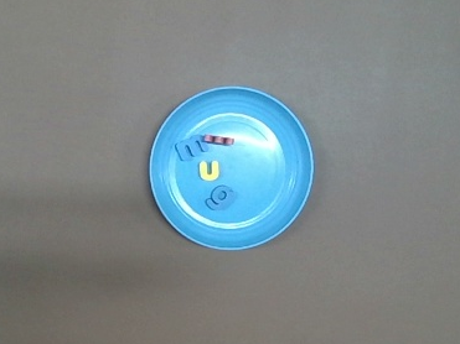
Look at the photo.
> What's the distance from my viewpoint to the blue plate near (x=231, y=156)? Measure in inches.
around 23.4 in
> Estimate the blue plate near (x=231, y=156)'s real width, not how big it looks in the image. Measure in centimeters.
around 19.6 cm
